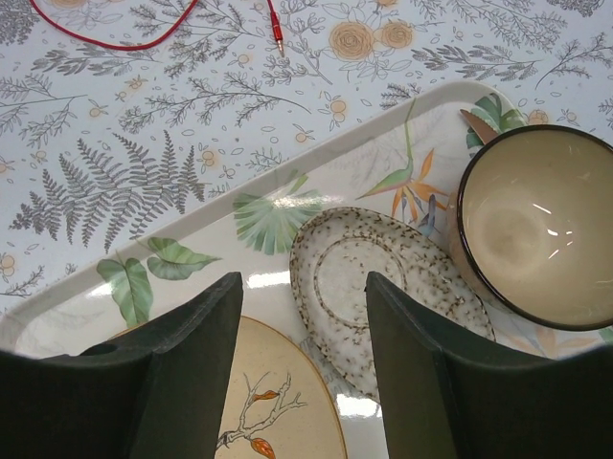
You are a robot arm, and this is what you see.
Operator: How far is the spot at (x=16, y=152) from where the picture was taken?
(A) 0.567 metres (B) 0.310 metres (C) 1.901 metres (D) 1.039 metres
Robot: B
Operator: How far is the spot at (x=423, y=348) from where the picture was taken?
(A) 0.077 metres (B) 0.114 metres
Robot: A
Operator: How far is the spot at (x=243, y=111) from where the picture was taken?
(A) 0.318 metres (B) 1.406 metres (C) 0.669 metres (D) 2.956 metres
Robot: A
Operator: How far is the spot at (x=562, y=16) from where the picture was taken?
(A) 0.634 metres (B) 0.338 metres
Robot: B
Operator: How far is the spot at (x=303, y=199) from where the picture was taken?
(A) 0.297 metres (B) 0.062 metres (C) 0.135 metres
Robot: A
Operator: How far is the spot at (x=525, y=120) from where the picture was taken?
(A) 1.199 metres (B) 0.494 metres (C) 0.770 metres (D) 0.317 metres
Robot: D
